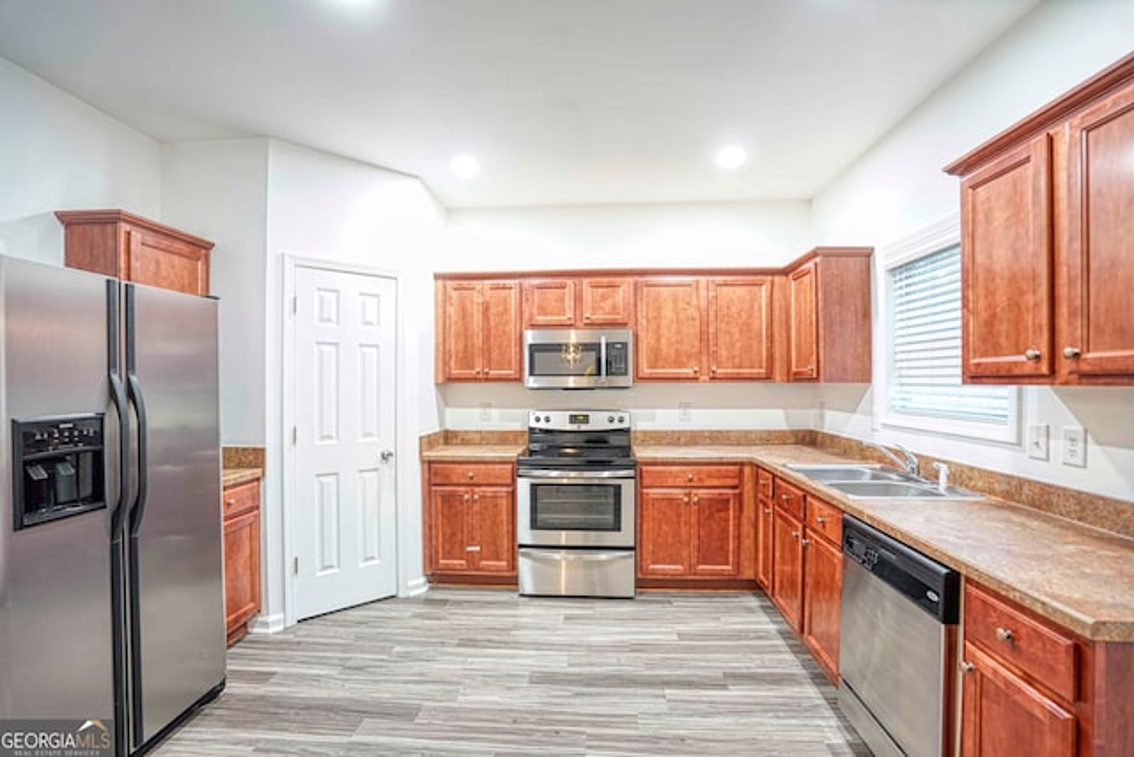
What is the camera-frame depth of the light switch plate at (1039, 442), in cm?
209.6
